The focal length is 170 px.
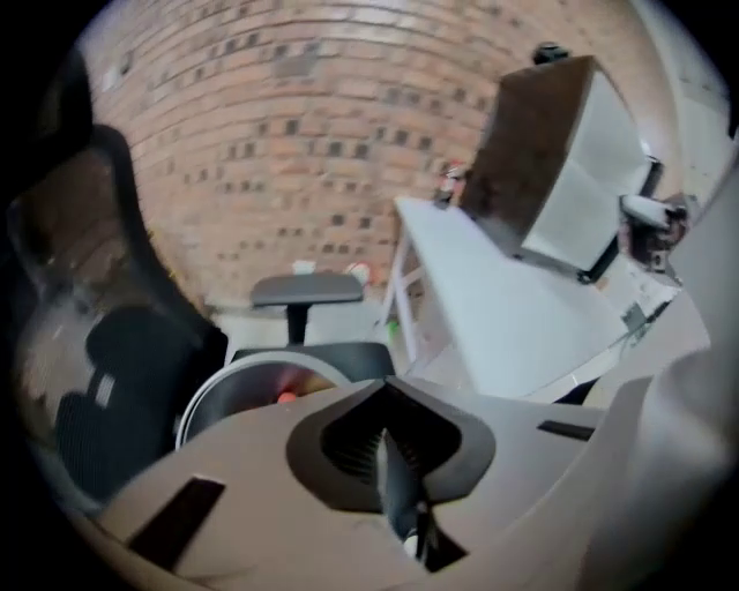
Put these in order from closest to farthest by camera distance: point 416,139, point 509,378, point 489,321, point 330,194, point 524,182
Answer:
point 509,378 < point 489,321 < point 524,182 < point 416,139 < point 330,194

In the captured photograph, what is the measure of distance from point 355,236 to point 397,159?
302mm

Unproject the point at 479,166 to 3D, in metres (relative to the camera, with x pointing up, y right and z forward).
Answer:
(0.382, 0.301, 0.427)

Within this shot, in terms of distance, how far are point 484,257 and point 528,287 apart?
0.109 metres

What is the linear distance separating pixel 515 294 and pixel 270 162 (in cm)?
72.1

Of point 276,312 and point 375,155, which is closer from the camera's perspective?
point 375,155

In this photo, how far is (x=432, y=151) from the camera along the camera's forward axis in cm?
44.1

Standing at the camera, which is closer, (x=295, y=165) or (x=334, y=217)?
(x=295, y=165)

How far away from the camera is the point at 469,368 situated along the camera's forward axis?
0.160 meters

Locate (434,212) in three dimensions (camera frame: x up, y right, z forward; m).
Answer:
(0.227, 0.154, 0.472)

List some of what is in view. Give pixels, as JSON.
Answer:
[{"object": "bin", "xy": [209, 398]}, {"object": "red cap", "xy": [285, 398]}]

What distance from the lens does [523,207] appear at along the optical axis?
0.291 m

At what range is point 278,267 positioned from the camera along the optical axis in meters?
0.687

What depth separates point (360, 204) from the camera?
1.817 feet

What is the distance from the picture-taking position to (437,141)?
418 mm

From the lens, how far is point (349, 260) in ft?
2.328

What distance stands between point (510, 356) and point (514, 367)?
0.050 feet

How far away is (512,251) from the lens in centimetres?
32.9
